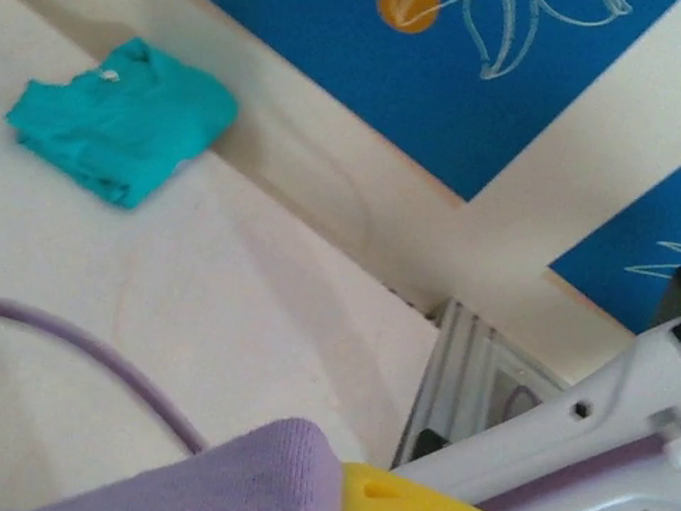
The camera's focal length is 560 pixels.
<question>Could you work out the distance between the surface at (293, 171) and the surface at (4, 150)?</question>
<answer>32.2cm</answer>
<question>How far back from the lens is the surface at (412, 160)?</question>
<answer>65.0cm</answer>
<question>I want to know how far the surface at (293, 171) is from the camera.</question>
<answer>71.3cm</answer>
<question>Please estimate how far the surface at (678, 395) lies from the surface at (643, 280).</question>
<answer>53.5cm</answer>
